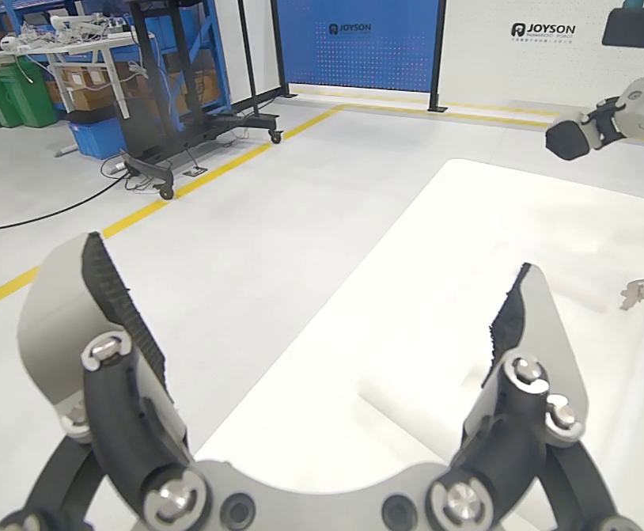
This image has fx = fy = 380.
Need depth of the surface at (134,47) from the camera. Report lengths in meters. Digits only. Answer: 2.35
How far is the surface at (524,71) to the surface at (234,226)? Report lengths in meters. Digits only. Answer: 2.50
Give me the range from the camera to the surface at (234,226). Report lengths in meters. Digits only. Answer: 1.80
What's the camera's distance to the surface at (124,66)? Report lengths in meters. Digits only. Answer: 2.39
